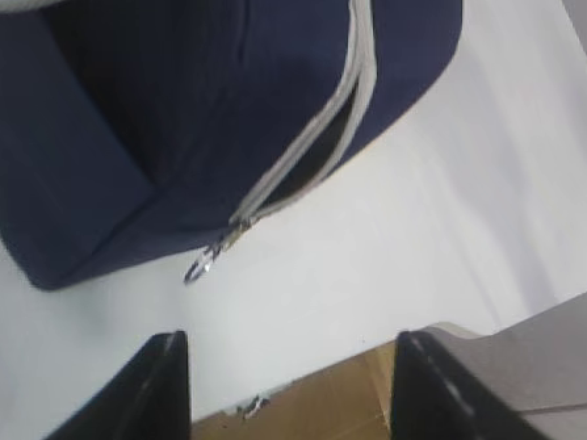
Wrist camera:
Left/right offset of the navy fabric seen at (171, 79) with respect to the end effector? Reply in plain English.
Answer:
Best guess: 4.1 centimetres to the left.
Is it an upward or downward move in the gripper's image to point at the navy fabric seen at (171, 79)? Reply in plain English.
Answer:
That's a move up.
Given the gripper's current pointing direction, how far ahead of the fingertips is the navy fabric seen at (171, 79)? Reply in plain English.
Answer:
I'd say 12.4 centimetres.
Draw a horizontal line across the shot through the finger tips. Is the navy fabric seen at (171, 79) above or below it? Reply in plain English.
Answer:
The navy fabric seen at (171, 79) appears above the finger tips in the shot.
